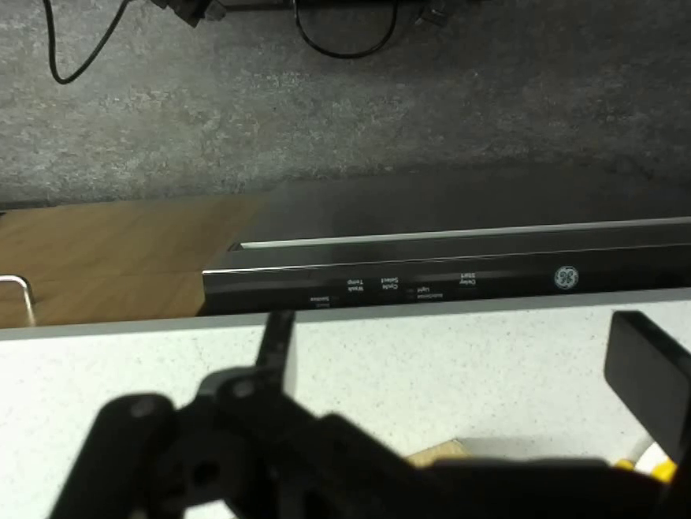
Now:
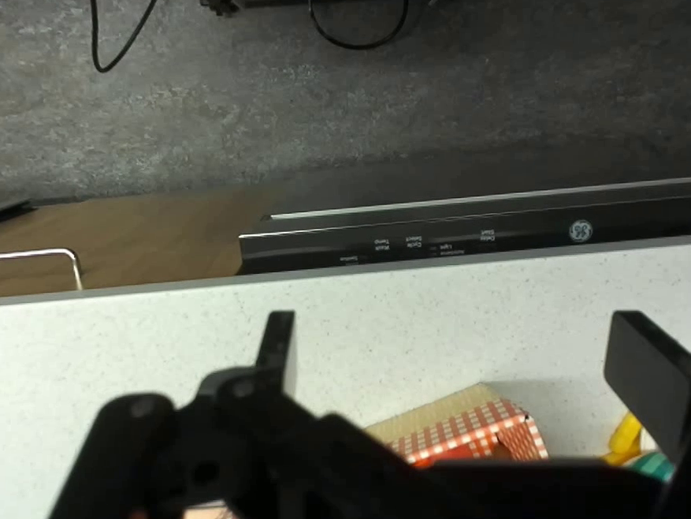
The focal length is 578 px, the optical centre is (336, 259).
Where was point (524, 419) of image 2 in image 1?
hidden
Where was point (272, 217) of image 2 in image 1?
[242, 245]
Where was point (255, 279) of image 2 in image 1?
[217, 322]
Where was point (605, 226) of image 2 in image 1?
[592, 271]
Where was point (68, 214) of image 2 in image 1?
[35, 223]
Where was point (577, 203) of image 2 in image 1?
[563, 247]
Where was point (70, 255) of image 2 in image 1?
[21, 282]
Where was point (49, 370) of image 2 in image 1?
out of view
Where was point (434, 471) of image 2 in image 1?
on the gripper
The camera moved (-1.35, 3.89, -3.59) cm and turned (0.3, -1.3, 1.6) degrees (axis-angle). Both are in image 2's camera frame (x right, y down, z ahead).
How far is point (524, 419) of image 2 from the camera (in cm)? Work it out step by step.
Match in image 1: hidden, so can't triangulate
Depth by eye ≈ 41.1 cm
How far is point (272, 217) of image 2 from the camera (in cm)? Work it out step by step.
Match in image 1: (242, 245)
Lens distortion: small
Corrected for the turn = (242, 245) rotated by (-0.3, 1.3, -1.6) degrees = (255, 251)
Parallax in y = 251 - 217 = 34 px
Pixels from centre = 251 - 259 = -8 px
Depth = (focal length · move down - pixels from centre · move ahead) / parallax = (578 · 3.89 - (-8) · (-3.59)) / 34 = (2248.42 - 28.72) / 34 = 2219.7 / 34 = 65.3 cm
